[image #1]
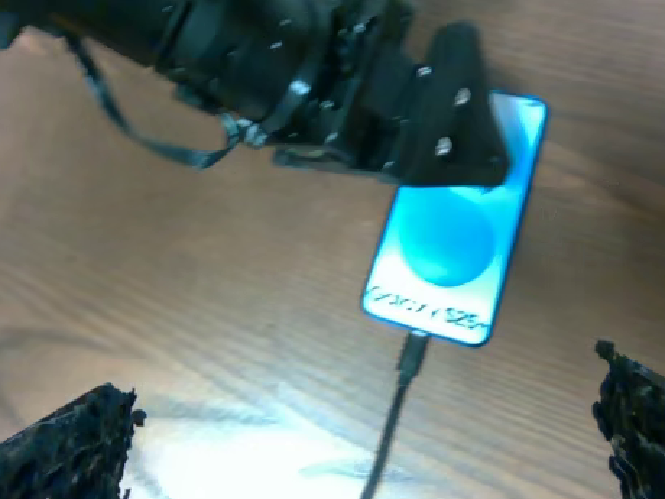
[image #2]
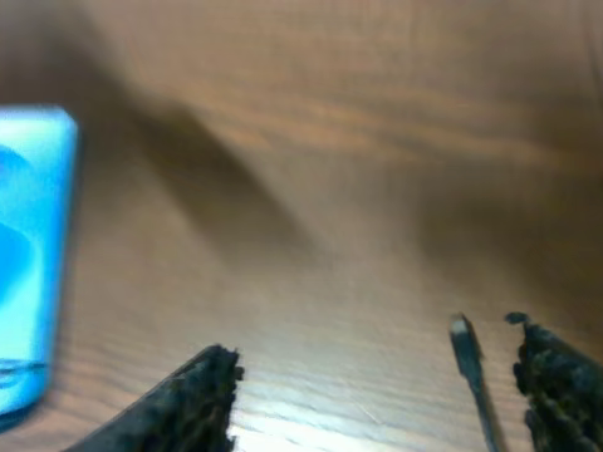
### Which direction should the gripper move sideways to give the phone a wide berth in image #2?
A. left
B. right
B

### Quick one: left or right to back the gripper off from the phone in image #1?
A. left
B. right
A

